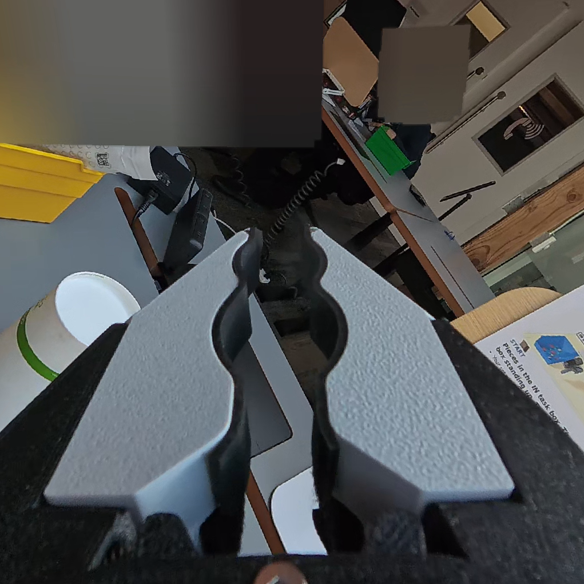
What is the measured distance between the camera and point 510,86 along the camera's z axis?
13.755 feet

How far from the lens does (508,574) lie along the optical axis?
0.057 metres

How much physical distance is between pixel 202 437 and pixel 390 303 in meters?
0.050

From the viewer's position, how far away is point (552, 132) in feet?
13.261

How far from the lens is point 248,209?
8.437 feet

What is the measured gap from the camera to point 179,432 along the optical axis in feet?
0.241

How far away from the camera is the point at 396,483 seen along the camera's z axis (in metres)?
0.067

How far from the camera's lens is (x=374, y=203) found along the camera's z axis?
16.067 ft

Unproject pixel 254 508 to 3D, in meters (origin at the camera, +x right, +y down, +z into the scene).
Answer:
(-0.038, 0.214, 0.469)

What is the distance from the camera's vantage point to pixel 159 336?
0.092 meters

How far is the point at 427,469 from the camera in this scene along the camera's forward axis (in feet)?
0.224

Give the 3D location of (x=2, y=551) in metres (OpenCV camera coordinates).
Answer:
(-0.036, 0.032, 0.059)

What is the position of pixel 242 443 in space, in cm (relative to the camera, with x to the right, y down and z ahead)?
(-0.8, 2.5, 7.8)
